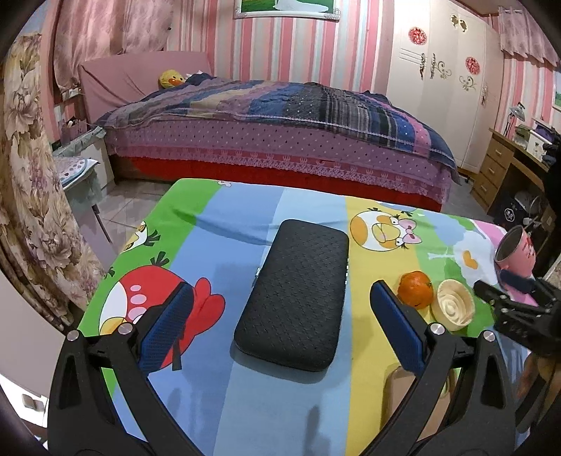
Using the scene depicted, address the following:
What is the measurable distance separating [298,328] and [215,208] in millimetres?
190

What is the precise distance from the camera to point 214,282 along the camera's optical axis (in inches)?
7.88

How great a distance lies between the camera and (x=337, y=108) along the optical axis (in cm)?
84.4

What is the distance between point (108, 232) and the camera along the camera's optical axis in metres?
0.90

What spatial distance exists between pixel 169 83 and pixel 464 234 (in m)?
2.29

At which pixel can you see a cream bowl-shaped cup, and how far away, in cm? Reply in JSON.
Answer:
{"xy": [453, 304], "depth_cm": 17.0}

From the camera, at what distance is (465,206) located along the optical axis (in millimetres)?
1362

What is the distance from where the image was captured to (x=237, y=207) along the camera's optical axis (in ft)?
0.94

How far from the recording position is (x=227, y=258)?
0.732ft

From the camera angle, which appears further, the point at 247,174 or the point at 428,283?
the point at 247,174

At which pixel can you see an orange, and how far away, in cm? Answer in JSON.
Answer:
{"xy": [415, 289], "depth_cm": 17.7}

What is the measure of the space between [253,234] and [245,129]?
0.79 m

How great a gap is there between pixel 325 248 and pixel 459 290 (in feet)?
0.57

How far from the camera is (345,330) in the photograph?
0.17 meters

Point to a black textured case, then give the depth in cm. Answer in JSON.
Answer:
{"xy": [292, 296], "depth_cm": 17.8}

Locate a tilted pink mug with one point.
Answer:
(515, 254)

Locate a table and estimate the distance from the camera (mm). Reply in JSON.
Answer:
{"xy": [245, 403], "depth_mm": 118}

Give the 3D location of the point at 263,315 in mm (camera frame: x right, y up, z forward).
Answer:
(-14, -74, 163)

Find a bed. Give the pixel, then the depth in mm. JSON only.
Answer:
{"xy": [280, 133], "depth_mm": 882}

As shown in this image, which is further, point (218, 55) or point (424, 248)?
point (218, 55)

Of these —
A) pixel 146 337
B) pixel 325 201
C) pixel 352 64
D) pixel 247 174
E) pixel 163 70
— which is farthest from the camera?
pixel 352 64

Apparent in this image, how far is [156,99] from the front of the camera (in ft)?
3.89

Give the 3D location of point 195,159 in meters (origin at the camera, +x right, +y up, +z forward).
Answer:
(-0.437, 0.328, 1.023)
